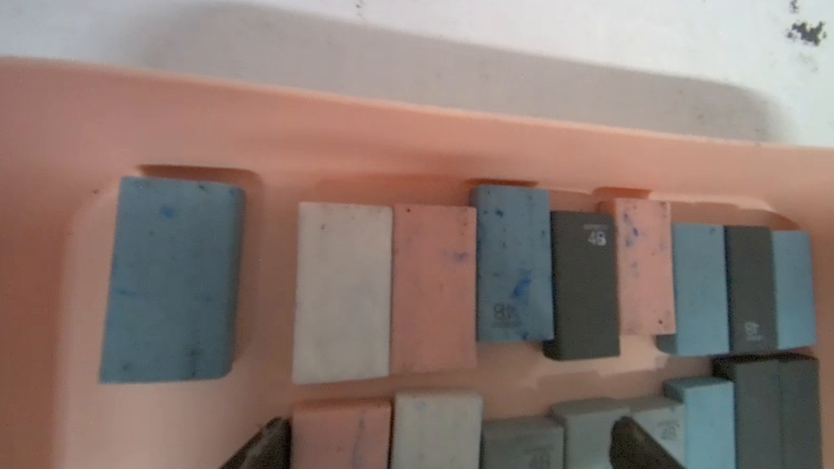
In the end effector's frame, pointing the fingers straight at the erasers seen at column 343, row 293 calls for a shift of 3.0 centimeters left and 3.1 centimeters up.
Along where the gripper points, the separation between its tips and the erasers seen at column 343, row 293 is 1.7 centimeters.
